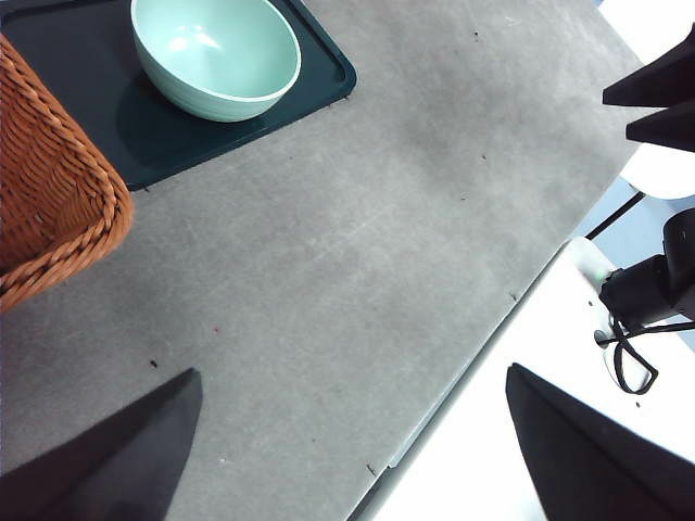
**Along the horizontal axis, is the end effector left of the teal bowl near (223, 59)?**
no

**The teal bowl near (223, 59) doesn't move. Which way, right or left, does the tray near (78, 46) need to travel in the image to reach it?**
right

